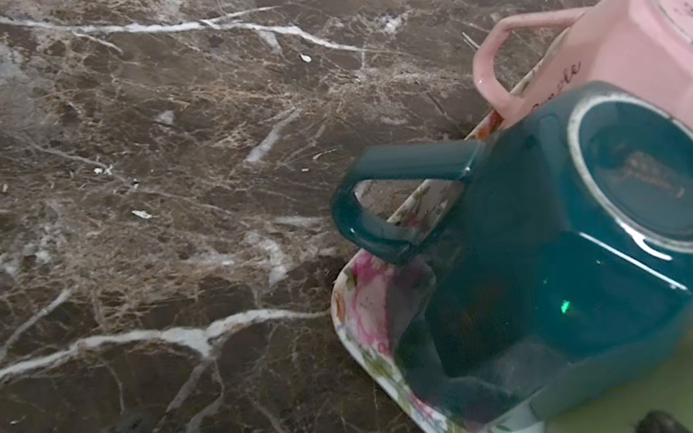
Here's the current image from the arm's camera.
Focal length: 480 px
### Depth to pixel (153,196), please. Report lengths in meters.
Maybe 0.219 m.

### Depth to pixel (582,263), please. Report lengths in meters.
Maybe 0.115 m.

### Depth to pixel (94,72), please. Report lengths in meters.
Maybe 0.244 m.

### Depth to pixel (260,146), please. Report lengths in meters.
Maybe 0.241 m.

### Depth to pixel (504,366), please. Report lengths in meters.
Maybe 0.151 m.

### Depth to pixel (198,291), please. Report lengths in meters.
Maybe 0.204 m.

